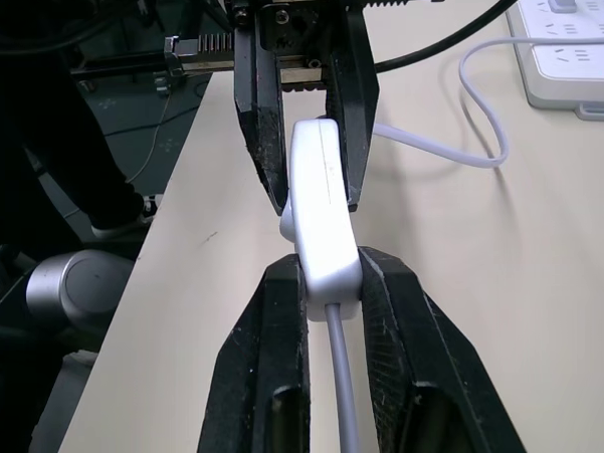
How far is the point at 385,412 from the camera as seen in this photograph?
0.070m

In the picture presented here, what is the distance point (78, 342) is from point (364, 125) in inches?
13.00

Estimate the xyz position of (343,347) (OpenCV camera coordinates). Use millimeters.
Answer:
(9, 26, 86)

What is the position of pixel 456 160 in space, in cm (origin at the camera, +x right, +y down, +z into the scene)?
(10.5, -4.5, 27.3)

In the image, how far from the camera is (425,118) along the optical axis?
0.306m

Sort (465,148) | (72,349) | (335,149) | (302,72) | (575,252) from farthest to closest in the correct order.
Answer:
(72,349) → (465,148) → (575,252) → (302,72) → (335,149)

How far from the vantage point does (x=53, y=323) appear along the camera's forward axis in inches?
12.83

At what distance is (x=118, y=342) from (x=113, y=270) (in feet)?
0.437

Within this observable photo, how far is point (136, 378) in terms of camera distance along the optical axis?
0.660 feet

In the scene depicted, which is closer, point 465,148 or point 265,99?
point 265,99

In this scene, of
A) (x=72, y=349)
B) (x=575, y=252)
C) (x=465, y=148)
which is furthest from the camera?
(x=72, y=349)

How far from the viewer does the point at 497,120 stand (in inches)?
11.67

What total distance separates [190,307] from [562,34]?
0.348 m

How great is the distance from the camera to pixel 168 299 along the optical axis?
0.752 feet

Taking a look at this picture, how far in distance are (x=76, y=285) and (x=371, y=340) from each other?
1.034 ft

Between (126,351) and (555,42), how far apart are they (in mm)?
373

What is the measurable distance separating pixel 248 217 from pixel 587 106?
10.28 inches

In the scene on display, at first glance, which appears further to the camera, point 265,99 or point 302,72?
point 302,72

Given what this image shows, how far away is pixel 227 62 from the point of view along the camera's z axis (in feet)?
0.516

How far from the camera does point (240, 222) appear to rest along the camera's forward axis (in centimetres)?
25.8

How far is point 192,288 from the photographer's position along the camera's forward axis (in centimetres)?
23.2

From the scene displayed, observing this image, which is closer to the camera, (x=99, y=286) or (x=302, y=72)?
(x=302, y=72)

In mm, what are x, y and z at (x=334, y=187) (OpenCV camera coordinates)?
(8, -10, 101)
